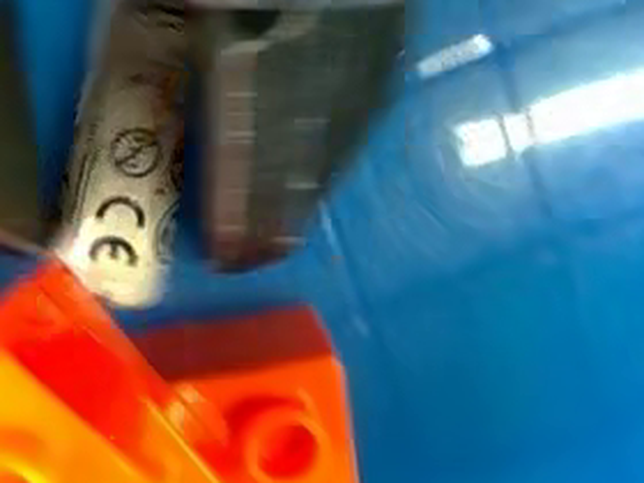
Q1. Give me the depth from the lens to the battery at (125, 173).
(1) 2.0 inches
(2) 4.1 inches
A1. (2)

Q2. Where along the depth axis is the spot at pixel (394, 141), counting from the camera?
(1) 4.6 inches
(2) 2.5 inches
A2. (1)

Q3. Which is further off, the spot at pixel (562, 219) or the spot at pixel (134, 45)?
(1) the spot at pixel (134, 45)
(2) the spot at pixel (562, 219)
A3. (2)

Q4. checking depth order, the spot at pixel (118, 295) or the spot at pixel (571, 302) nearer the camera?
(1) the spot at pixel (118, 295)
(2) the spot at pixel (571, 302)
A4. (1)

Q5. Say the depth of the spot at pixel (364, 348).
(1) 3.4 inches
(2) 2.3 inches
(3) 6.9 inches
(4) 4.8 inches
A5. (4)

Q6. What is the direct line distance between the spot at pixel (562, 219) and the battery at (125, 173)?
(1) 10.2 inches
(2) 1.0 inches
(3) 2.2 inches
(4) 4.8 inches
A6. (3)

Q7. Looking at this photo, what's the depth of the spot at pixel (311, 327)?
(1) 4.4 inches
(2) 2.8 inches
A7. (1)

